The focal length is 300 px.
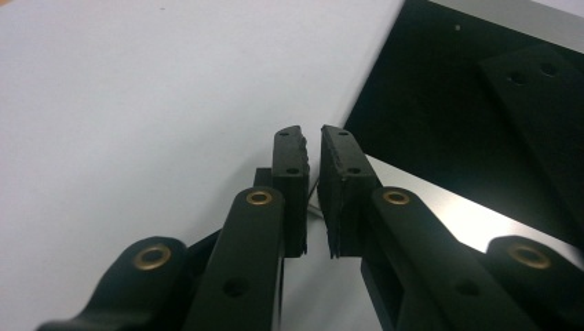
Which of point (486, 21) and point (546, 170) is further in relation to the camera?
point (486, 21)

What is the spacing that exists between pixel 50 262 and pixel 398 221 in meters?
0.113

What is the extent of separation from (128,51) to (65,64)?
0.092 feet

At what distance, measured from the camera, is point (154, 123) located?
12.6cm

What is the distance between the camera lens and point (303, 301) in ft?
0.325

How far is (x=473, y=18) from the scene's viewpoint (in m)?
0.161

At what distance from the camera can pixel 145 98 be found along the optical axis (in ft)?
0.429

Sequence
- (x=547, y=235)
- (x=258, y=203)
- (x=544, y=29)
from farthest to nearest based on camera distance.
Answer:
(x=544, y=29) → (x=547, y=235) → (x=258, y=203)

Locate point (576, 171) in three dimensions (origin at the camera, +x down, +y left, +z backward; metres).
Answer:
(0.002, -0.106, -0.111)

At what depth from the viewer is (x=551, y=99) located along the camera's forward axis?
0.127 meters

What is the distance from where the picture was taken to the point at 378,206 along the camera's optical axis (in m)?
0.071

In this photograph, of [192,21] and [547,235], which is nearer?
[547,235]

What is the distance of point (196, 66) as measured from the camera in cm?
14.0

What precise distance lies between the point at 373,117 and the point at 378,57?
39mm

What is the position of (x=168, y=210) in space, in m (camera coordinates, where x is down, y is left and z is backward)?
(0.016, 0.046, -0.110)

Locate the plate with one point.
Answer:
(468,90)

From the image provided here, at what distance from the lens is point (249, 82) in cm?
13.7

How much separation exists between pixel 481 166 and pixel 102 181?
0.475 ft
